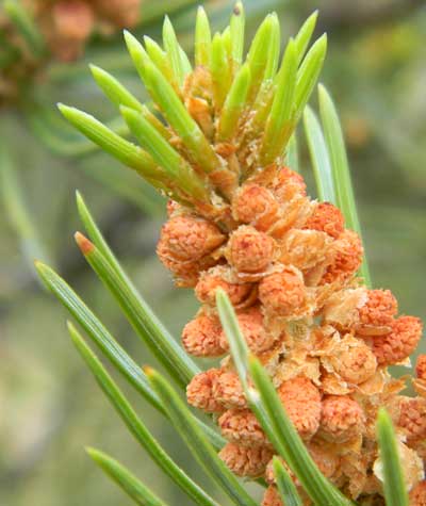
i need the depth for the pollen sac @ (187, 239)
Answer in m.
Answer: 0.125
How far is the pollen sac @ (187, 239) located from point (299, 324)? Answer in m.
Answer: 0.014
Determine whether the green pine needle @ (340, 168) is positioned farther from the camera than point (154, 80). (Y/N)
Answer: Y
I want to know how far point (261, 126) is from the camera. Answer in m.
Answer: 0.126
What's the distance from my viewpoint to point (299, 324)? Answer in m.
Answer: 0.129
